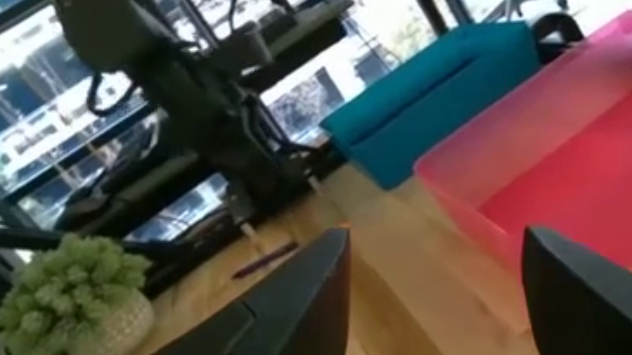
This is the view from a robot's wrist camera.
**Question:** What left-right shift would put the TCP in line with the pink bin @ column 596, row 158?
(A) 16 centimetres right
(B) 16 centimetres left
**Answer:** (A) 16 centimetres right

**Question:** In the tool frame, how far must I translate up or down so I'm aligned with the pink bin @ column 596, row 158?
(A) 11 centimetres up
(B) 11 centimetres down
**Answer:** (B) 11 centimetres down

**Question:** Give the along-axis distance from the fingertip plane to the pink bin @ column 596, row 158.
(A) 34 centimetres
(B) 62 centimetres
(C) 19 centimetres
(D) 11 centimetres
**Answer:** (A) 34 centimetres

